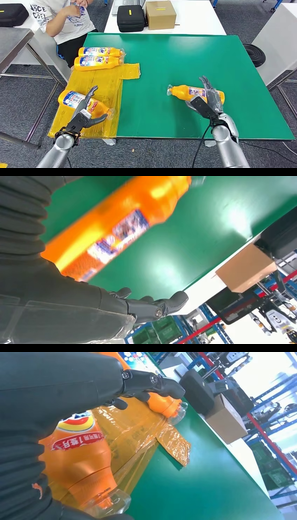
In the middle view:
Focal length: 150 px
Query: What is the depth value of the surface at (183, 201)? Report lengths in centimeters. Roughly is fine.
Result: About 32 centimeters.
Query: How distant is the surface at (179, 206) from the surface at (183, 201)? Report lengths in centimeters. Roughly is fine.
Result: The distance is about 1 centimeter.
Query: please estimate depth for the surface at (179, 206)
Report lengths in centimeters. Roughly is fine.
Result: The camera is 32 centimeters from the surface at (179, 206).
